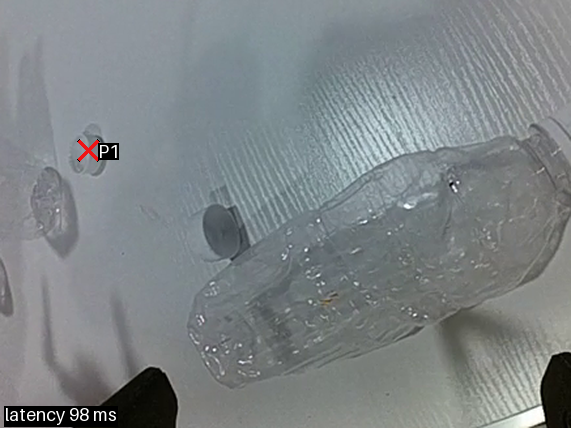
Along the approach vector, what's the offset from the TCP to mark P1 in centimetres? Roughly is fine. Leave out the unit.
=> 23
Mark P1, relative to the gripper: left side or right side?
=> left
